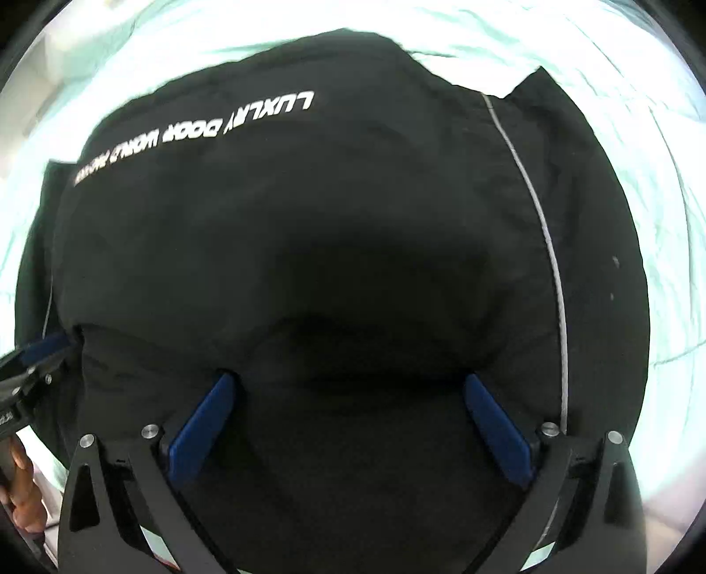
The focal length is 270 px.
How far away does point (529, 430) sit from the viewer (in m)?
0.068

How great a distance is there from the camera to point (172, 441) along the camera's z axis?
0.211ft

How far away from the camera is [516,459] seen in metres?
0.065

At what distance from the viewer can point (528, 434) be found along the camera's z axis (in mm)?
67

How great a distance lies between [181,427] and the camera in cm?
7.2

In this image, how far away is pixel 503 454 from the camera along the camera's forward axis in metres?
0.075

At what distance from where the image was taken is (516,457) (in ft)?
0.215

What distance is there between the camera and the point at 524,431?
68 millimetres

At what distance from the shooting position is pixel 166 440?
0.063 m
